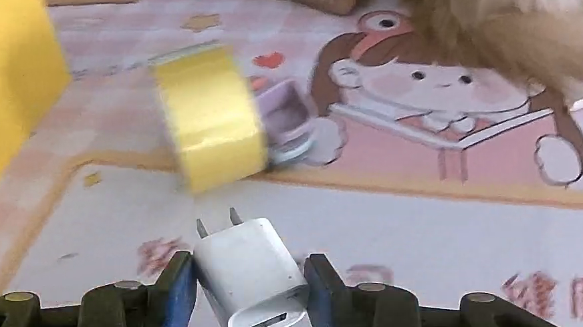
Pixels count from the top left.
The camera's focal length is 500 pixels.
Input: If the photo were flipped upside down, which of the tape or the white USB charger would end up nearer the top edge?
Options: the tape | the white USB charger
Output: the white USB charger
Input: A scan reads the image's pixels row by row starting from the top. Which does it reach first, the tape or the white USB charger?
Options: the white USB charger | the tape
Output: the tape
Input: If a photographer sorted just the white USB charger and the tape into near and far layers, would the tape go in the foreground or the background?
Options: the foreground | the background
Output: the background
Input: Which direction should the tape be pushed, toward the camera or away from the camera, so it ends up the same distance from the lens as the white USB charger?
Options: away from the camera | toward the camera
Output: toward the camera
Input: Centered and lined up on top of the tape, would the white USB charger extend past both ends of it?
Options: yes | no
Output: no
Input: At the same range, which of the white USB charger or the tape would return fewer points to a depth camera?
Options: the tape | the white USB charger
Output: the white USB charger
